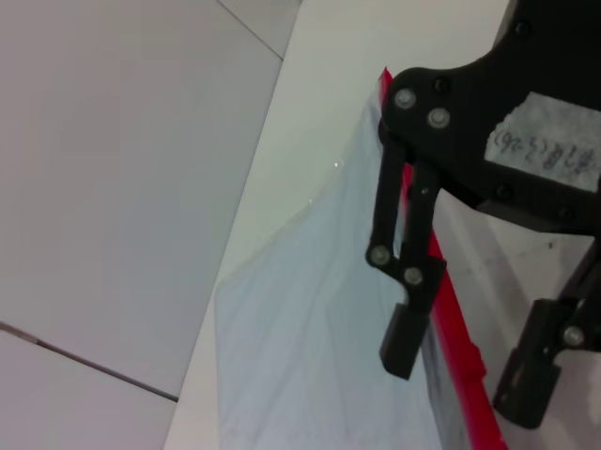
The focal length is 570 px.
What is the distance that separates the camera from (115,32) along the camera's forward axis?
46.4 centimetres

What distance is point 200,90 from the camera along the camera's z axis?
537 millimetres

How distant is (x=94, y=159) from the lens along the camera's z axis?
16.80 inches

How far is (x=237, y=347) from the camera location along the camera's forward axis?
41.6cm

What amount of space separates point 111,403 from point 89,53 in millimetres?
260

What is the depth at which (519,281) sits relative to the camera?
0.262 m

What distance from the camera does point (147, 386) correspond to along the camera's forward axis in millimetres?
431

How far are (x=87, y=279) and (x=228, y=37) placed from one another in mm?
302

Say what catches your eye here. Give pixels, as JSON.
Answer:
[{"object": "bag", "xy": [310, 348]}, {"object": "zipper", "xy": [449, 314]}]

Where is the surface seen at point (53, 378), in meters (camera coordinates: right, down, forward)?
(-0.155, 0.098, 0.374)

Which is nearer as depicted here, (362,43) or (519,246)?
(519,246)

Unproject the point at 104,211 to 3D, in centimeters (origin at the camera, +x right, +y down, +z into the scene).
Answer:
(-14.0, -1.2, 42.6)

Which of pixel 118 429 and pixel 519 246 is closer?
pixel 519 246

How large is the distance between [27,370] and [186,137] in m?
0.238

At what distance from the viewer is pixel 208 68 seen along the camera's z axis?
0.552 metres

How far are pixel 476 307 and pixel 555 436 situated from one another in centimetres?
7.1

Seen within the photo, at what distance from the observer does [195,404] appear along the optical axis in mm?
420

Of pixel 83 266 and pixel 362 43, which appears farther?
pixel 362 43
